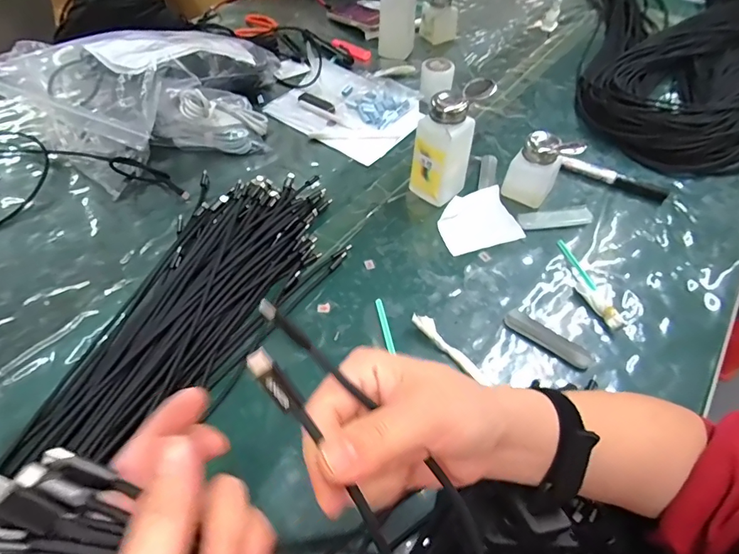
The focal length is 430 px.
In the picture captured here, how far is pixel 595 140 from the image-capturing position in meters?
0.634

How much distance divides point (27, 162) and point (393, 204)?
0.508 m

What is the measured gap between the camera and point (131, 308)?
17.44 inches

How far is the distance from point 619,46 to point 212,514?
99.9cm

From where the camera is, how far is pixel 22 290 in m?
0.463

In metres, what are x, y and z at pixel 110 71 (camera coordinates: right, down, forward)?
(-0.334, -0.265, 0.557)

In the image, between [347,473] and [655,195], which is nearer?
[347,473]

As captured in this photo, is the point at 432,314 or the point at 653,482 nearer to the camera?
the point at 653,482

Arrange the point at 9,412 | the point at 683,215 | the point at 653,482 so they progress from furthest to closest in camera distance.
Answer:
1. the point at 683,215
2. the point at 9,412
3. the point at 653,482

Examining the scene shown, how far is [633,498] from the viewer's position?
0.926 feet

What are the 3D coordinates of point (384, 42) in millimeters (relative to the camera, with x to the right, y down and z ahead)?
(26, -422, 776)

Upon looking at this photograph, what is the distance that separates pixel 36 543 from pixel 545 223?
1.695 feet

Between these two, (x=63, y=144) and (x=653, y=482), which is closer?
(x=653, y=482)

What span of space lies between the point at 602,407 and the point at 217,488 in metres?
0.245

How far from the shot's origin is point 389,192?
55.4 centimetres

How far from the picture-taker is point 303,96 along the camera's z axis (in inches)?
26.93

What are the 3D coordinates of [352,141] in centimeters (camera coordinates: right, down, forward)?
(-2.4, -19.7, 62.9)

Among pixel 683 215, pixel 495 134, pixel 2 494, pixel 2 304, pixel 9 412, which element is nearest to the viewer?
pixel 2 494

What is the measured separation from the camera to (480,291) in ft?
1.520

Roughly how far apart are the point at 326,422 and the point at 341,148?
511 millimetres

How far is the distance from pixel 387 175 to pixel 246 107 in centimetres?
25.5

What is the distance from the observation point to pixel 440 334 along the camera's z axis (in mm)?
425

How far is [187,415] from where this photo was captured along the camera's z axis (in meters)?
0.182
